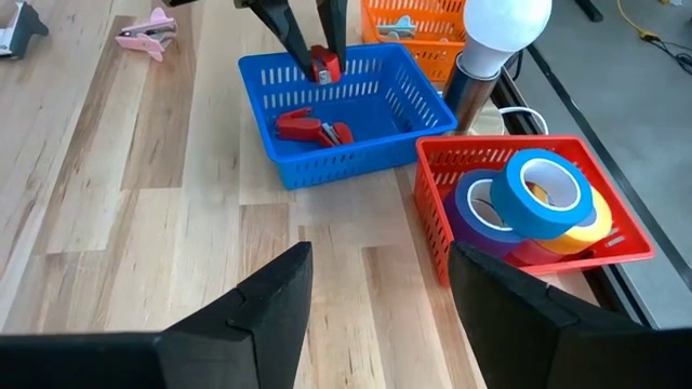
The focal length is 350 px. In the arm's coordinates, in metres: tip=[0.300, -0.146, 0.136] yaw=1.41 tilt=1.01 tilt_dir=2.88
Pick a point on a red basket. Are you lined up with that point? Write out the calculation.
Red basket: at (434, 195)
Where the gripper would land, going straight down: (333, 358)
Error right in the picture: about 0.059 m
Error up in the picture: about 0.093 m
Picture right, in the arm's axes = (cos(yaw), sin(yaw)) = (cos(1.41), sin(1.41)) = (0.160, 0.987)
Picture up, in the arm's axes = (-sin(yaw), cos(yaw)) = (-0.987, 0.160)
Move = error right * picture right + error up * picture up = 0.059 * (0.160, 0.987) + 0.093 * (-0.987, 0.160) = (-0.082, 0.073) m
Goal = tip + move = (0.300, -0.146) + (-0.082, 0.073) = (0.218, -0.073) m
Distance to move = sqrt((-0.082)^2 + 0.073^2) = 0.110 m
Lined up (within 0.02 m)? 0.110 >= 0.02, so no
